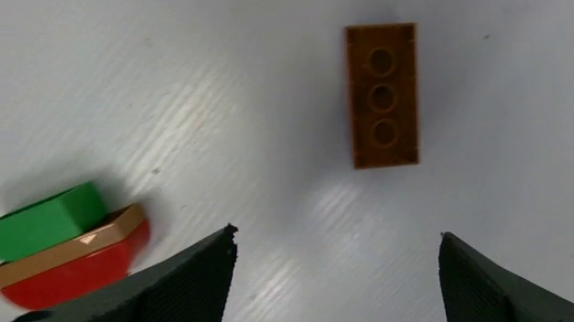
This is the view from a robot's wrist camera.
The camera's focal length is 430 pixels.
Operator: Which of the green brick near (62, 216) or the orange-brown brick near (381, 51) is nearest the gripper's fingertips?
A: the orange-brown brick
B: the green brick
Robot: A
